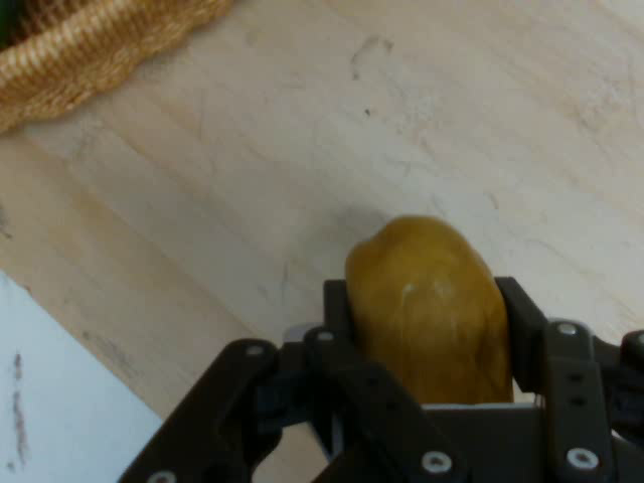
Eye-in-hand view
Which of the board @ column 303, row 181 and the potato @ column 428, row 307 is at the front, depth-wise?
[a] the board
[b] the potato
=> [b] the potato
Report the depth value at pixel column 232, row 57.
[a] 63 mm
[b] 231 mm
[c] 120 mm
=> [b] 231 mm
how far away is pixel column 35, row 151 from the camera in this shot
[a] 224 mm
[b] 433 mm
[c] 116 mm
[d] 837 mm
=> [a] 224 mm
Camera distance of pixel column 55, row 400?
[a] 384 mm
[b] 203 mm
=> [b] 203 mm
Estimate the distance from the camera to pixel column 144, row 65.
[a] 58 mm
[b] 29 mm
[c] 231 mm
[d] 116 mm
=> [c] 231 mm
I'm trying to figure out if pixel column 526, row 410 or pixel column 145, row 288 is closer to the camera. Which?
[a] pixel column 145, row 288
[b] pixel column 526, row 410
=> [b] pixel column 526, row 410
